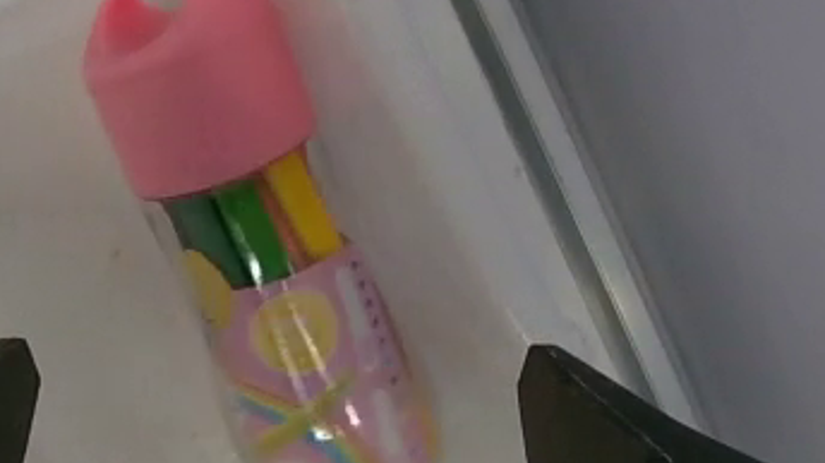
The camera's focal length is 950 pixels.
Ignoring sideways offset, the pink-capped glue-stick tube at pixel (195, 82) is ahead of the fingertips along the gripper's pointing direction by 6 centimetres.
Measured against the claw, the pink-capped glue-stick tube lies left.
